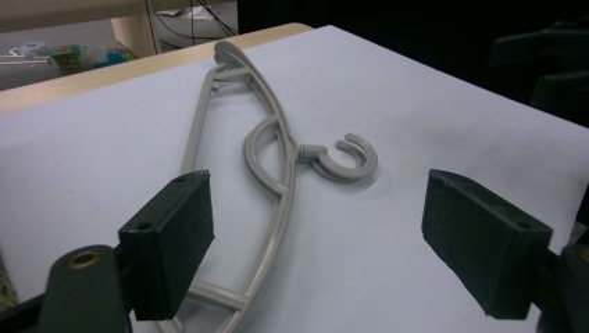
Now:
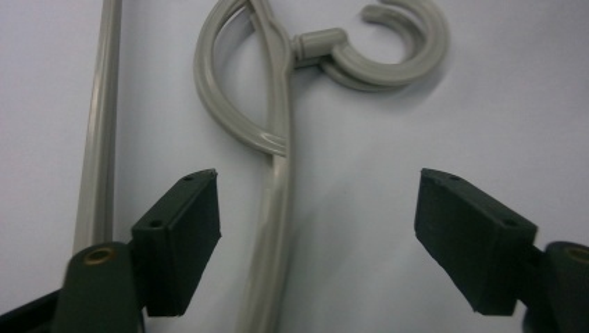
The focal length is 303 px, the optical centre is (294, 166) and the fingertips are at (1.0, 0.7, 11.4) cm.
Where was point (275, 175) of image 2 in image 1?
[281, 205]
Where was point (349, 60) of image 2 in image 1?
[327, 162]
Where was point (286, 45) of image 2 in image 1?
[296, 147]
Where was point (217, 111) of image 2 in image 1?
[254, 169]
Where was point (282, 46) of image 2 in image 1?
[293, 148]
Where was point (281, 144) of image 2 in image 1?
[287, 191]
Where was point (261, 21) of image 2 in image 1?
[283, 134]
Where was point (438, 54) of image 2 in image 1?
[373, 166]
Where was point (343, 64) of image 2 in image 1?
[324, 163]
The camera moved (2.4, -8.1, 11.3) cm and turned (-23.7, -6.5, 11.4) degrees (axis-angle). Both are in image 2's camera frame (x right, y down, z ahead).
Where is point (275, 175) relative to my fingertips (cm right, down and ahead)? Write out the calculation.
In image 1: (281, 205)
Lens distortion: small
With the camera's turn undone = (281, 205) rotated by (23.7, 6.5, -11.4) degrees = (311, 76)
Disparity in y = 76 - 175 = -99 px
Pixels from centre = 76 - 166 = -90 px
Depth = (focal length * move down - pixels from centre * move ahead) / disparity = (303 * (-8.1) - (-90) * 11.3) / (-99) = (-2454.3 - (-1017)) / (-99) = -1437.3 / (-99) = 14.5 cm
Right of the camera = (x - centre x) * depth / focal length = (275 - 294) * 14.5 / 303 = -0.9 cm
Down from the camera = (y - centre y) * depth / focal length = (175 - 166) * 14.5 / 303 = 0.4 cm
From the fingertips = (right, down, depth) - fingertips = (-0.9, 0.4, 14.5) - (1.0, 0.7, 11.4) = (-1.9, -0.3, 3.1) cm
Would closing now pinch that exact spot? no
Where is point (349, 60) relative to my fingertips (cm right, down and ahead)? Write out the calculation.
In image 1: (327, 162)
Lens distortion: small
With the camera's turn undone = (327, 162) rotated by (23.7, 6.5, -11.4) degrees = (353, 16)
Disparity in y = 16 - 60 = -44 px
Pixels from centre = 16 - 166 = -150 px
Depth = (focal length * move down - pixels from centre * move ahead) / disparity = (303 * (-8.1) - (-150) * 11.3) / (-44) = (-2454.3 - (-1695)) / (-44) = -759.3 / (-44) = 17.3 cm
Right of the camera = (x - centre x) * depth / focal length = (349 - 294) * 17.3 / 303 = 3.1 cm
Down from the camera = (y - centre y) * depth / focal length = (60 - 166) * 17.3 / 303 = -6.1 cm
From the fingertips = (right, down, depth) - fingertips = (3.1, -6.1, 17.3) - (1.0, 0.7, 11.4) = (2.1, -6.8, 5.9) cm
Would closing now pinch that exact spot? no
